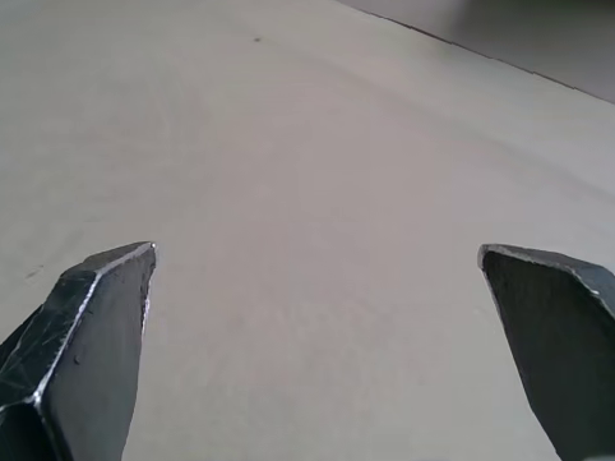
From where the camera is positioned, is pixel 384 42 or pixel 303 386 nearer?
pixel 303 386

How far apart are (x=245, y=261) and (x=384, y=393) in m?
0.056

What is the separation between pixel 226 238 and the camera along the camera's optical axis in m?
0.158

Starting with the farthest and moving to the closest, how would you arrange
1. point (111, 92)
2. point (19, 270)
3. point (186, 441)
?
point (111, 92) → point (19, 270) → point (186, 441)

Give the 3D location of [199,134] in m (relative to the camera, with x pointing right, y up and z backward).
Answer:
(-0.042, 0.037, -0.189)

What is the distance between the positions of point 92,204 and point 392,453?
12.1 centimetres

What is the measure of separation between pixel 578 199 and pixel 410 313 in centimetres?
7.1

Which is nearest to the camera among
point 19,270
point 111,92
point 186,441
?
point 186,441

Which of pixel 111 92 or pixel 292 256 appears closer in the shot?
pixel 292 256

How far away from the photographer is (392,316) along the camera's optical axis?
5.49 inches

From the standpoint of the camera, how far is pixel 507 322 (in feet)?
0.310

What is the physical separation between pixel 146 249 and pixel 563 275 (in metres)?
0.076

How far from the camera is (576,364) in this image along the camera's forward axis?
2.95 inches

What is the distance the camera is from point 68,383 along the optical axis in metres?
0.063

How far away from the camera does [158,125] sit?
192mm

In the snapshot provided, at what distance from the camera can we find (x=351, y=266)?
151 millimetres

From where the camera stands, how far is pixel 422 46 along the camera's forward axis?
222 mm

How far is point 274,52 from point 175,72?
0.150 feet

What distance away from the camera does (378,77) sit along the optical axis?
8.19 inches

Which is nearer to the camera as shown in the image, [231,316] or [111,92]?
[231,316]

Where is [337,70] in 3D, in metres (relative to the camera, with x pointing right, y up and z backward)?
(0.013, 0.069, -0.212)

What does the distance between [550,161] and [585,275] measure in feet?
0.363

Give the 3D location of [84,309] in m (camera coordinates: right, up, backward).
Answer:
(-0.031, -0.011, -0.069)
